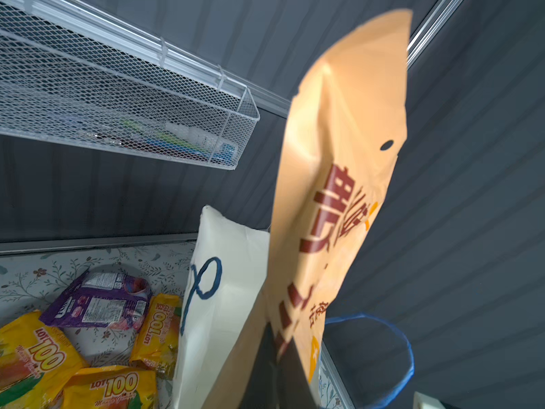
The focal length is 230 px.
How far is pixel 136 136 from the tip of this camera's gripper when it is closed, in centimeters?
35.3

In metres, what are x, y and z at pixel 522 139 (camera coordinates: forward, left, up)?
(0.425, -0.474, 0.116)

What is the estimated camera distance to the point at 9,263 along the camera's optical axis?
0.459 meters

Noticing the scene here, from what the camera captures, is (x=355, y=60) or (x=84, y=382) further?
(x=84, y=382)

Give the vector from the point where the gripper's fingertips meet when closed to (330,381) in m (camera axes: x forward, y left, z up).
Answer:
(0.547, -0.162, -0.413)

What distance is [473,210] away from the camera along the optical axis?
0.478 m

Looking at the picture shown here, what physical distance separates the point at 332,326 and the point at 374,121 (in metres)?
0.786

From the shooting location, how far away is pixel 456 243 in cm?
49.8

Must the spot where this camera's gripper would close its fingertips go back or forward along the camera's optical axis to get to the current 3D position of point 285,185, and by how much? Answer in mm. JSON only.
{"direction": "back", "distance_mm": 27}

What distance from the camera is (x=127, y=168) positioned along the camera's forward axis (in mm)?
495

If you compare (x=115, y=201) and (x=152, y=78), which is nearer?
(x=152, y=78)

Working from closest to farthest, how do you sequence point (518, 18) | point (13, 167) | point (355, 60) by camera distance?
point (355, 60) → point (13, 167) → point (518, 18)

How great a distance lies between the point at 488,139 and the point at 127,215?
83.6cm

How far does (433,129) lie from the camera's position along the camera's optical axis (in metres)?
0.537

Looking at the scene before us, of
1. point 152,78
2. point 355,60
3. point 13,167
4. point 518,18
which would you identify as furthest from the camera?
point 518,18

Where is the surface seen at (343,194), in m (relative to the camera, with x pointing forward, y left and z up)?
(0.070, -0.022, 0.003)

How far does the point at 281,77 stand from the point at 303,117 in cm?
48.3

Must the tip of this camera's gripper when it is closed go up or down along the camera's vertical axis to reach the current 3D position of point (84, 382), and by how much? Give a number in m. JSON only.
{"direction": "down", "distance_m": 0.219}

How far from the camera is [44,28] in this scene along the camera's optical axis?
0.903ft

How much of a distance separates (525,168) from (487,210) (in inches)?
3.62

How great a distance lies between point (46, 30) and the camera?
277 millimetres

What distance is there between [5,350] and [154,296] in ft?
0.718

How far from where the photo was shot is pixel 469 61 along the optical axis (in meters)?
0.489

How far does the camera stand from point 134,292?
0.496 metres

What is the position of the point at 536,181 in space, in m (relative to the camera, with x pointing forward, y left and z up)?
(0.411, -0.485, 0.040)

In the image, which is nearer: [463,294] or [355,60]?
[355,60]

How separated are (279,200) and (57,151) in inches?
20.66
